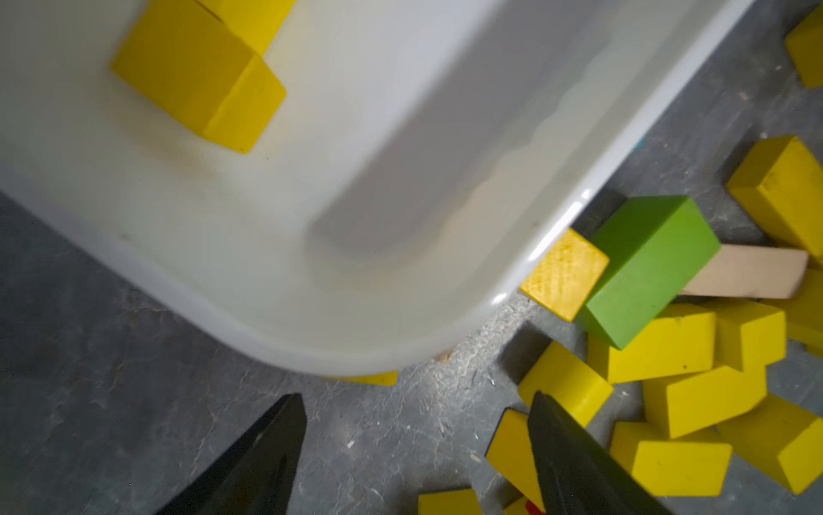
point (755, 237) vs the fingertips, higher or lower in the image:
Higher.
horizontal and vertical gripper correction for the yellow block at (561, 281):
Right 58mm and up 26mm.
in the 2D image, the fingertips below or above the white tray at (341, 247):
Below.
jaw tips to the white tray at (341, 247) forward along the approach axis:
47mm.
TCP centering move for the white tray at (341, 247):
Left 31mm and up 34mm.
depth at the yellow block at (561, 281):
113mm.
